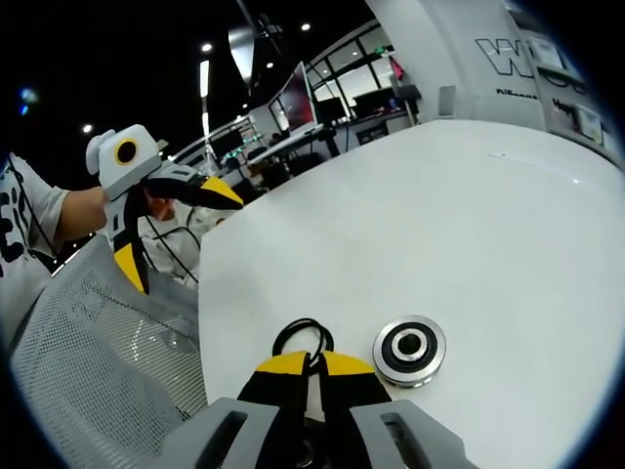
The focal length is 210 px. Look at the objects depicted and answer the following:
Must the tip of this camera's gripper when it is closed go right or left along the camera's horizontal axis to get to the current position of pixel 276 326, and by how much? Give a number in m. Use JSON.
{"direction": "left", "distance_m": 0.036}

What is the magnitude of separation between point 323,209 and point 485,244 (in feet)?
0.776

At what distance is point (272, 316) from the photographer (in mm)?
178

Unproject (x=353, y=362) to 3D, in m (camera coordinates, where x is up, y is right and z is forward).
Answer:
(-0.055, 0.019, 0.088)

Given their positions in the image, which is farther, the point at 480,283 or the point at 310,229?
the point at 310,229

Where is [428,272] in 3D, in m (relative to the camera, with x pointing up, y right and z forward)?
(-0.019, 0.093, 0.150)

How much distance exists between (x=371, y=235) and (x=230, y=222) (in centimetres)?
38.1

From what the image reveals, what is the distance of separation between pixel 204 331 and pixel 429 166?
0.432m

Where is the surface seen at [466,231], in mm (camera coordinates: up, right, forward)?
(17, 150, 164)

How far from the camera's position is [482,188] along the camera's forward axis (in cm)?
20.5

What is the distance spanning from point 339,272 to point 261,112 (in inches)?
208.68

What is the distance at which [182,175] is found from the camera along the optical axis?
0.580 feet

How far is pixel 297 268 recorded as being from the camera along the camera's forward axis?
0.223 metres

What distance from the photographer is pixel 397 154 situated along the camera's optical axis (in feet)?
1.428

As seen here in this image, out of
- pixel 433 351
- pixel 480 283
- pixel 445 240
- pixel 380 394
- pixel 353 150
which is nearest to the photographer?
pixel 380 394

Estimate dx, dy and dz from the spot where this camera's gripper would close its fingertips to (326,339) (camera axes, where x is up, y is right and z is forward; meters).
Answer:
(-0.003, 0.004, 0.011)

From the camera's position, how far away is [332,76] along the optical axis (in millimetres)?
3068

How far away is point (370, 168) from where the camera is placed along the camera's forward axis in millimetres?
413

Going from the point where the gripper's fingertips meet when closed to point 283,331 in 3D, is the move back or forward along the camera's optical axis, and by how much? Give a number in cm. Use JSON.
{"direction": "forward", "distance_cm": 2.8}

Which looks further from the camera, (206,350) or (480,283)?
(206,350)

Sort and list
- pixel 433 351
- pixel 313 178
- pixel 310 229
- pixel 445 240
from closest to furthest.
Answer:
pixel 433 351
pixel 445 240
pixel 310 229
pixel 313 178

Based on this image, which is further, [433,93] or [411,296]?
[433,93]

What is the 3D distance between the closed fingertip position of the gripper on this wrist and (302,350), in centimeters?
2.3

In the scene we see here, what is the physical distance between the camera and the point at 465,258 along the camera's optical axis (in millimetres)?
142

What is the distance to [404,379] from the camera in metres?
0.082

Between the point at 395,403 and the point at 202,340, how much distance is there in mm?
202

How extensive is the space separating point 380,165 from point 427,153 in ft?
0.392
